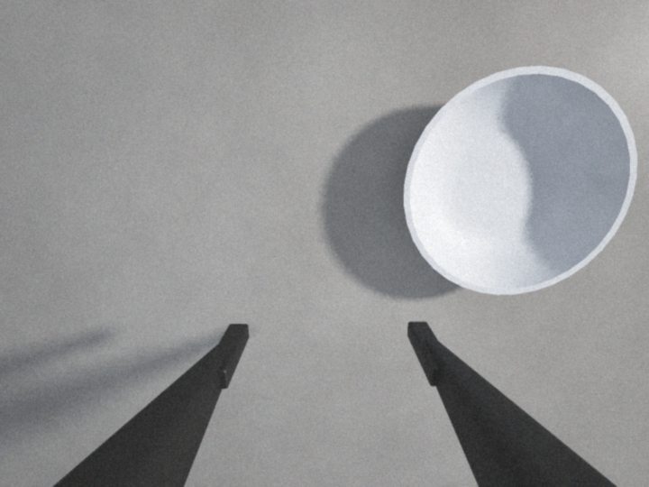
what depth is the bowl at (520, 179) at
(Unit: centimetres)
17 cm

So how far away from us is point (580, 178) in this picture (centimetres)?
17 cm

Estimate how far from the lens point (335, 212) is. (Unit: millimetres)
184 mm

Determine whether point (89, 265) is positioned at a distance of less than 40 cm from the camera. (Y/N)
Y

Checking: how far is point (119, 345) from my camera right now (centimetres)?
21 cm

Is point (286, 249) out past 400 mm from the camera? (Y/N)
N

